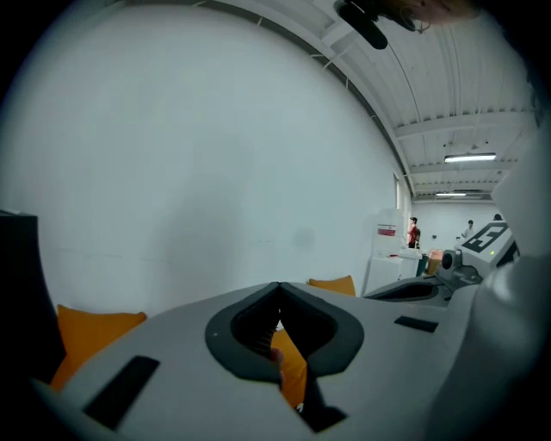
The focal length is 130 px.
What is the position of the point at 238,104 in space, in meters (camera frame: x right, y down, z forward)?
(-0.169, -0.496, 0.432)

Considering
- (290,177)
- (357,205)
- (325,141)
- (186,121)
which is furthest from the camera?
(357,205)

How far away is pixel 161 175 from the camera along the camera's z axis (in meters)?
0.317

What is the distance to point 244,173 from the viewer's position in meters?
0.469

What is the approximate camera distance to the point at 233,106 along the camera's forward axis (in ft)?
1.387

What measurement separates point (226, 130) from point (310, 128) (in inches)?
19.26

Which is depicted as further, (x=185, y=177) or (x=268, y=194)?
(x=268, y=194)

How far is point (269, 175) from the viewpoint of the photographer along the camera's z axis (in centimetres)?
52.7

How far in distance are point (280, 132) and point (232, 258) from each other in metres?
0.598

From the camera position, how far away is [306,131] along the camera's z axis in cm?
63.8

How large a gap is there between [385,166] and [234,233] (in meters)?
2.199

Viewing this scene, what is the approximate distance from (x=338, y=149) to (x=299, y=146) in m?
0.402

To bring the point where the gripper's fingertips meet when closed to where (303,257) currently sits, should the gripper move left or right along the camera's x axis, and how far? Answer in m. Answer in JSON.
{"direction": "right", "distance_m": 0.124}

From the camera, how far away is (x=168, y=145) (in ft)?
1.042

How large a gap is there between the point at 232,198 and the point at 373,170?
4.919 feet

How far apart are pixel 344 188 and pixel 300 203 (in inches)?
17.67

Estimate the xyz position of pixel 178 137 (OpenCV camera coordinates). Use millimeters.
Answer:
(-337, -284, 333)

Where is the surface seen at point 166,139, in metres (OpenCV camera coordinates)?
(-0.370, -0.270, 0.312)

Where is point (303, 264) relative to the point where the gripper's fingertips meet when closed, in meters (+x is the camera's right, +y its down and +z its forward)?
(0.126, 0.175, 0.532)

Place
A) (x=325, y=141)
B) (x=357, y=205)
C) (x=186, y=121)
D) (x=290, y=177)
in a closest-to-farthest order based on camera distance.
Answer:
(x=186, y=121) < (x=290, y=177) < (x=325, y=141) < (x=357, y=205)

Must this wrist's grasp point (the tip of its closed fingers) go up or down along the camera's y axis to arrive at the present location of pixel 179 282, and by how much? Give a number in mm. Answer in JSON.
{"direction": "down", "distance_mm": 158}

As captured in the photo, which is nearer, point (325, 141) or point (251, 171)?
point (251, 171)

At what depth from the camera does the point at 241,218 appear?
470 millimetres

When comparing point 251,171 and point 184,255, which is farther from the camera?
point 251,171

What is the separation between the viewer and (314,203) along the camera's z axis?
2.208 feet

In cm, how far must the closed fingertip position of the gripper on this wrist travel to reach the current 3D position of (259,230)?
40.8

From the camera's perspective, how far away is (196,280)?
0.385 meters
